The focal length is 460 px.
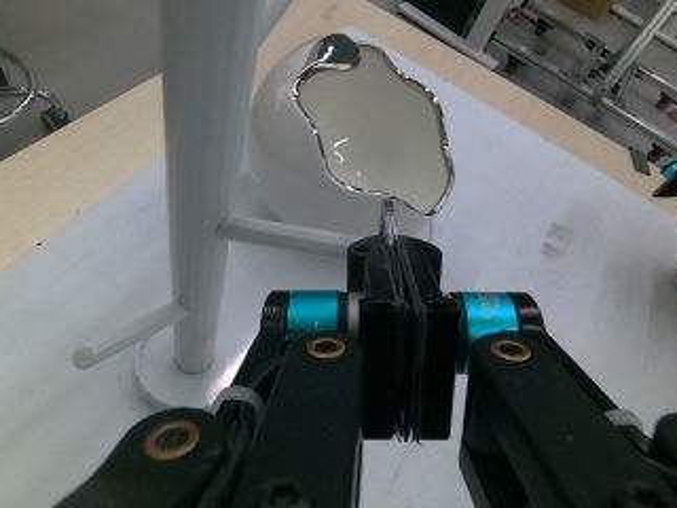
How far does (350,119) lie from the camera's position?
311 mm

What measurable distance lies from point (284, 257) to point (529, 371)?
23.5cm

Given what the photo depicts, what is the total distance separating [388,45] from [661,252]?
0.37 metres

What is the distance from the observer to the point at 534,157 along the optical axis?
0.46 meters

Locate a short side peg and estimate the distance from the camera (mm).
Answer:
(123,337), 145 mm

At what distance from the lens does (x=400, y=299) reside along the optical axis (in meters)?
0.08

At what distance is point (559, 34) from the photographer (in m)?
2.19

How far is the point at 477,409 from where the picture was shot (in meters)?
0.07

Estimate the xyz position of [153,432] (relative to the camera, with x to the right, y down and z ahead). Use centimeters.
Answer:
(-2.2, 2.1, 5.5)

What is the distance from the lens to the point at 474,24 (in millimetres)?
1826

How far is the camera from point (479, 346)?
7.0cm

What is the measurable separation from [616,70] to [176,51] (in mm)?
2126

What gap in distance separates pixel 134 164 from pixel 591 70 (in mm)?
2120

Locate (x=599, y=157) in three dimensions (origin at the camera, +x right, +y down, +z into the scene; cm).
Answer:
(30.6, -11.3, 53.0)

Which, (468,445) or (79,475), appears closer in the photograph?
(468,445)

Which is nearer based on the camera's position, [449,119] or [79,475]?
[79,475]

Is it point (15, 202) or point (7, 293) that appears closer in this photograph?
point (7, 293)

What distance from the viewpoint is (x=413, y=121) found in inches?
12.46
